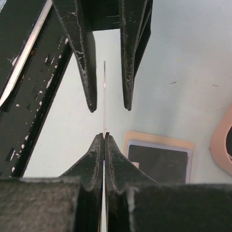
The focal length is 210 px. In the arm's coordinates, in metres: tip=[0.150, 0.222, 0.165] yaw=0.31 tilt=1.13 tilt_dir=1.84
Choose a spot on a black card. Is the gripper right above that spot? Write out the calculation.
Black card: at (158, 163)
Going straight down, the gripper lands at: (95, 152)
Offset right in the image: about 0.088 m
Offset up in the image: about -0.014 m
Image right, in the arm's axes = (cos(yaw), sin(yaw)) = (cos(0.31), sin(0.31)) = (0.952, 0.305)
Image up, in the arm's axes = (-sin(yaw), cos(yaw)) = (-0.305, 0.952)
Move = offset right * image right + offset up * image up = 0.088 * (0.952, 0.305) + (-0.014) * (-0.305, 0.952) = (0.088, 0.014) m
Target = tip + move = (0.150, 0.222) + (0.088, 0.014) = (0.238, 0.236) m
Length of the move = sqrt(0.088^2 + 0.014^2) = 0.089 m
Lined up (within 0.02 m)? 0.089 >= 0.02, so no
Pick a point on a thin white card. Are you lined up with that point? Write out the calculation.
Thin white card: at (104, 97)
Going straight down, the gripper lands at: (95, 152)
Offset right in the image: about 0.015 m
Offset up in the image: about 0.086 m
Image right, in the arm's axes = (cos(yaw), sin(yaw)) = (cos(0.31), sin(0.31)) = (0.952, 0.305)
Image up, in the arm's axes = (-sin(yaw), cos(yaw)) = (-0.305, 0.952)
Move = offset right * image right + offset up * image up = 0.015 * (0.952, 0.305) + 0.086 * (-0.305, 0.952) = (-0.012, 0.086) m
Target = tip + move = (0.150, 0.222) + (-0.012, 0.086) = (0.138, 0.308) m
Length of the move = sqrt((-0.012)^2 + 0.086^2) = 0.087 m
Lined up (within 0.02 m)? 0.087 >= 0.02, so no
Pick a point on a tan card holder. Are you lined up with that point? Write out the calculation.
Tan card holder: at (184, 143)
Going straight down, the gripper lands at: (95, 152)
Offset right in the image: about 0.134 m
Offset up in the image: about 0.015 m
Image right, in the arm's axes = (cos(yaw), sin(yaw)) = (cos(0.31), sin(0.31)) = (0.952, 0.305)
Image up, in the arm's axes = (-sin(yaw), cos(yaw)) = (-0.305, 0.952)
Move = offset right * image right + offset up * image up = 0.134 * (0.952, 0.305) + 0.015 * (-0.305, 0.952) = (0.123, 0.055) m
Target = tip + move = (0.150, 0.222) + (0.123, 0.055) = (0.273, 0.277) m
Length of the move = sqrt(0.123^2 + 0.055^2) = 0.135 m
Lined up (within 0.02 m)? 0.135 >= 0.02, so no
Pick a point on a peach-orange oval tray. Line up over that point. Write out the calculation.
Peach-orange oval tray: at (222, 127)
Going straight down, the gripper lands at: (95, 152)
Offset right in the image: about 0.183 m
Offset up in the image: about 0.037 m
Image right, in the arm's axes = (cos(yaw), sin(yaw)) = (cos(0.31), sin(0.31)) = (0.952, 0.305)
Image up, in the arm's axes = (-sin(yaw), cos(yaw)) = (-0.305, 0.952)
Move = offset right * image right + offset up * image up = 0.183 * (0.952, 0.305) + 0.037 * (-0.305, 0.952) = (0.163, 0.091) m
Target = tip + move = (0.150, 0.222) + (0.163, 0.091) = (0.313, 0.313) m
Length of the move = sqrt(0.163^2 + 0.091^2) = 0.187 m
Lined up before moving (within 0.02 m)? 0.187 >= 0.02, so no
